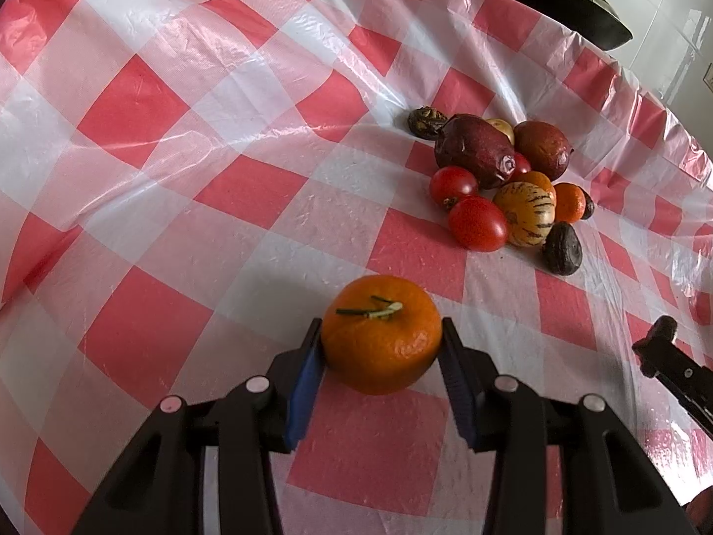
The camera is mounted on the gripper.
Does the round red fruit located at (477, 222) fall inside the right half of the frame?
Yes

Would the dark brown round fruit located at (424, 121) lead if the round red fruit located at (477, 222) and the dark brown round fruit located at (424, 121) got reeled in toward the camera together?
No

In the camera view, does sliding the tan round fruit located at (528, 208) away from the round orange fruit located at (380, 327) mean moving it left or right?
Right

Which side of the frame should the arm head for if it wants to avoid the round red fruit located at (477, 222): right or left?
Left

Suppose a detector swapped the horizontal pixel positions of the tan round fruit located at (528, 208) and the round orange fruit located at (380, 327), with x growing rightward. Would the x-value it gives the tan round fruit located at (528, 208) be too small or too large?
Too small

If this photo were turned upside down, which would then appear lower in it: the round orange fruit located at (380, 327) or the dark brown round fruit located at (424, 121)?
The dark brown round fruit

